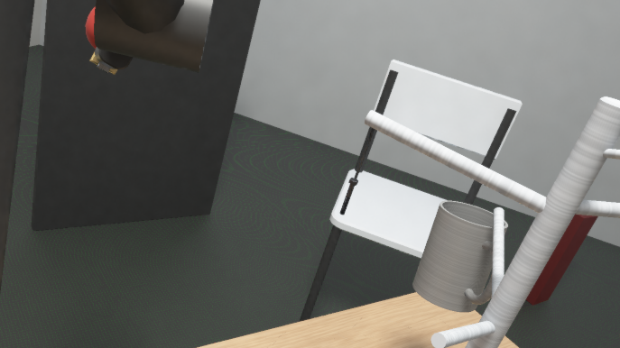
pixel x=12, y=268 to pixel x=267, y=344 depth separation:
0.88 m.
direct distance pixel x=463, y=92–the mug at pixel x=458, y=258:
1.22 m.
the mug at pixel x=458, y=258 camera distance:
0.61 m.
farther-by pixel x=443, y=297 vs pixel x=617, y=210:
0.18 m.
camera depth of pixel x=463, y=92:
1.73 m.
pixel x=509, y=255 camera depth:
2.71 m.
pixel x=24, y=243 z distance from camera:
1.76 m.
